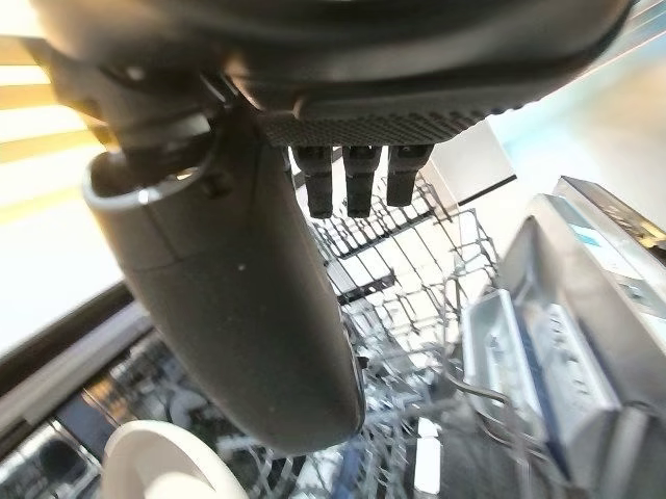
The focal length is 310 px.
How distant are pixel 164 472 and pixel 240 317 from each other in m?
0.300

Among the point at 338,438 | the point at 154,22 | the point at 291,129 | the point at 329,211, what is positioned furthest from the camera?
the point at 329,211

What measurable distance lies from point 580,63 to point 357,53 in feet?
0.135

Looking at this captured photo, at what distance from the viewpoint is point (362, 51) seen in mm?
46

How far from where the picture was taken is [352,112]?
0.058 m

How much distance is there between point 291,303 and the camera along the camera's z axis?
0.229 ft

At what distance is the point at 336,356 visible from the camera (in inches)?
3.36

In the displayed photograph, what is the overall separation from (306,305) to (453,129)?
56 millimetres

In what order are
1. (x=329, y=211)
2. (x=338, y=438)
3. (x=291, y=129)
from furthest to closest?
(x=329, y=211)
(x=338, y=438)
(x=291, y=129)

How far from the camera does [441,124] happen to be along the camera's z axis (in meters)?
0.073

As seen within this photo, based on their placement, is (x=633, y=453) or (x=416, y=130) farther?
(x=633, y=453)

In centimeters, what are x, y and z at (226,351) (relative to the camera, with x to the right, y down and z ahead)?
(-2.3, 2.0, 7.0)

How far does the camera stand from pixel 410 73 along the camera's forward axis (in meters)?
0.050

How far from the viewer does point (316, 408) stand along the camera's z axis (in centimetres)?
8.8

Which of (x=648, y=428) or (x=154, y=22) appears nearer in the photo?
(x=154, y=22)

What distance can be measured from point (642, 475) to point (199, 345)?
0.240m

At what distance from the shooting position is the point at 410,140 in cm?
7.8

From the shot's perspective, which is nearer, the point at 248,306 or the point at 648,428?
the point at 248,306

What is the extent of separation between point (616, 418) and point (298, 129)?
0.238 meters

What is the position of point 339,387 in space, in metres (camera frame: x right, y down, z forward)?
(0.002, 0.036, 0.091)

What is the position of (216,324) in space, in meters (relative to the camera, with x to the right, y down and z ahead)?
(-0.024, 0.013, 0.065)

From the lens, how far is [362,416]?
110 mm

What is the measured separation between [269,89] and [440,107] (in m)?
0.035
